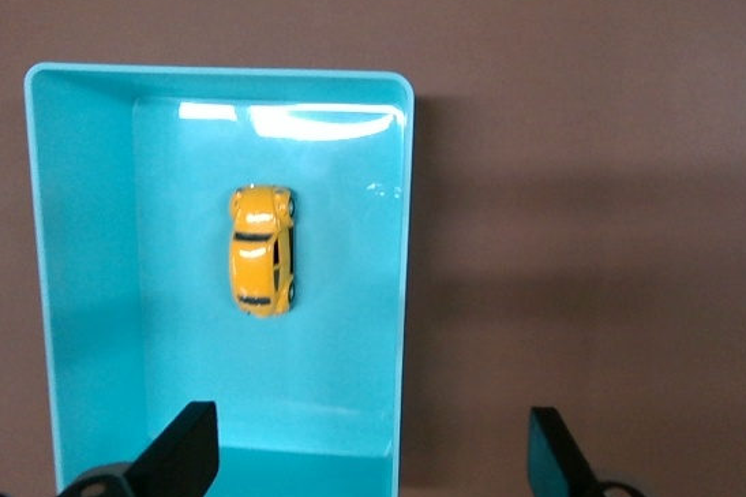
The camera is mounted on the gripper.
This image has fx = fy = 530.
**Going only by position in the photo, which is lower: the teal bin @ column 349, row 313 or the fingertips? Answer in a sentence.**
In the photo, the fingertips appear lower than the teal bin @ column 349, row 313.

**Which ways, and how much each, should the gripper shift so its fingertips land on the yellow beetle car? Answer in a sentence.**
Expressed in the hand's own frame, the displacement to the yellow beetle car is 10.0 centimeters left, 3.1 centimeters up and 23.7 centimeters forward.

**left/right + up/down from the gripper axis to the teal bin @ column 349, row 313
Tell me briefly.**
Move the gripper 3.9 centimeters left and 2.6 centimeters down.

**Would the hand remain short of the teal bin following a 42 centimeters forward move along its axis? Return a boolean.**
false

